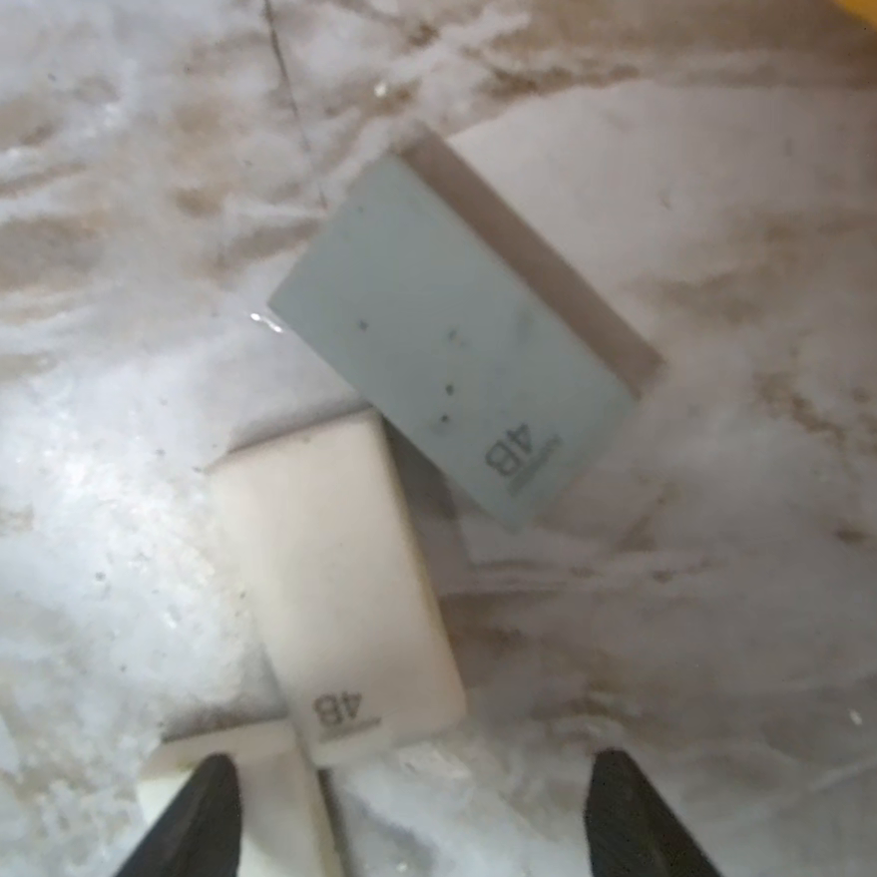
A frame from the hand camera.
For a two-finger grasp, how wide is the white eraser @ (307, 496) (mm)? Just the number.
24
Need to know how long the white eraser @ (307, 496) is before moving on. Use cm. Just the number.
4.4
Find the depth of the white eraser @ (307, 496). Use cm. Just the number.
9.0
